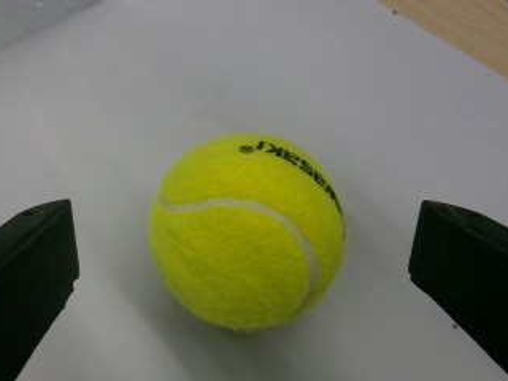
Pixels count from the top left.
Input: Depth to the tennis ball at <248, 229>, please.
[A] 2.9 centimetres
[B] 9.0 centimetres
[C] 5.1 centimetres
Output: [B]
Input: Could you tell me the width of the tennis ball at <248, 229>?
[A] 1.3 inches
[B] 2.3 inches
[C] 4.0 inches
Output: [B]
